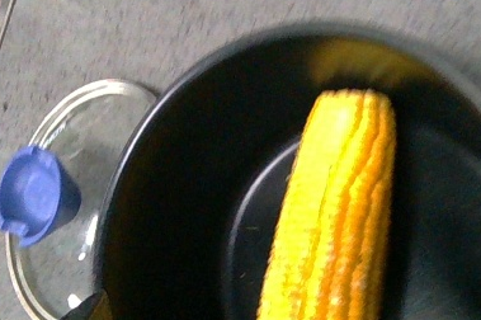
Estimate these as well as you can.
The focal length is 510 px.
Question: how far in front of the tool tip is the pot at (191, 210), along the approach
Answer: Around 0.127 metres forward.

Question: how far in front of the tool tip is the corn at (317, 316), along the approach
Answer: Around 0.072 metres forward.

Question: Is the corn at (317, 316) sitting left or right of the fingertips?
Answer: My answer: right.

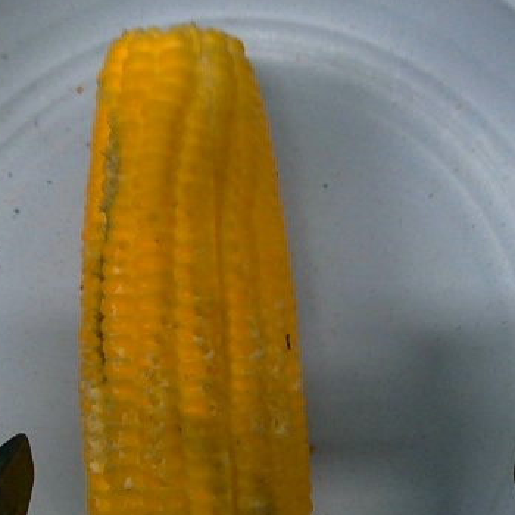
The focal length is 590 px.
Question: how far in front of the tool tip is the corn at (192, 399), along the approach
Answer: Around 0.012 metres forward.

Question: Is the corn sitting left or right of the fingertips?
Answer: My answer: left.

